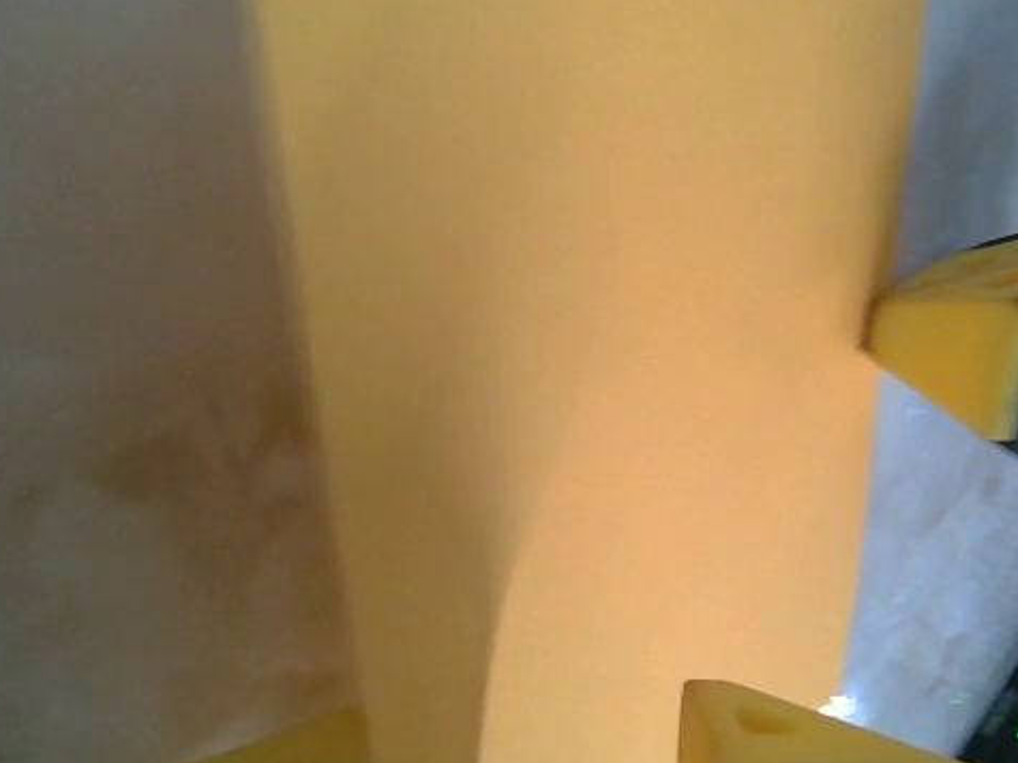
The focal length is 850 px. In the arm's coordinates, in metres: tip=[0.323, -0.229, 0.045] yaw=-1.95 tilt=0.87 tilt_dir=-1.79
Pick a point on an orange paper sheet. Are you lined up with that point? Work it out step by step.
Orange paper sheet: at (586, 153)
Spot straight below the gripper: (409, 620)
Error right in the picture ~ 0.034 m
Error up in the picture ~ 0.059 m
Picture right, in the arm's axes = (cos(yaw), sin(yaw)) = (cos(-1.95), sin(-1.95)) = (-0.370, -0.929)
Picture up, in the arm's axes = (-sin(yaw), cos(yaw)) = (0.929, -0.370)
Move = error right * picture right + error up * picture up = 0.034 * (-0.370, -0.929) + 0.059 * (0.929, -0.370) = (0.042, -0.053) m
New position = tip + move = (0.323, -0.229) + (0.042, -0.053) = (0.365, -0.282) m
Distance to move = sqrt(0.042**2 + (-0.053)**2) = 0.068 m
Lined up (within 0.02 m)? 0.068 >= 0.02, so no
